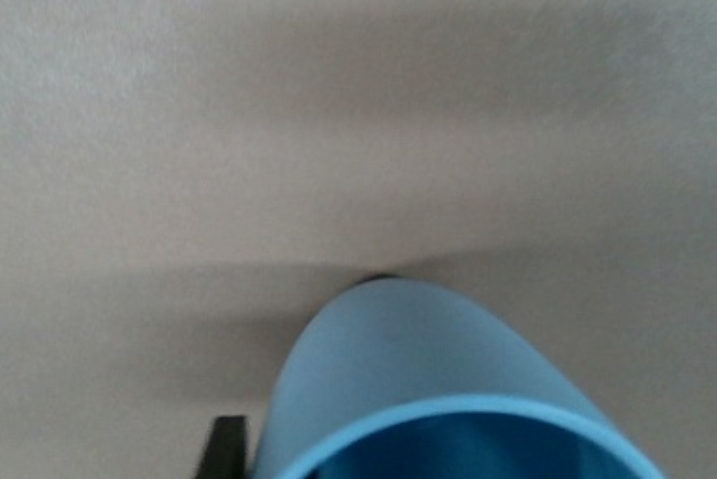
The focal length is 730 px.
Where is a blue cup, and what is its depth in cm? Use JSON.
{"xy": [421, 408], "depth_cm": 11.1}
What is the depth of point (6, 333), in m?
0.204
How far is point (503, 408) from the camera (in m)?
0.112
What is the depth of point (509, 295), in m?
0.202
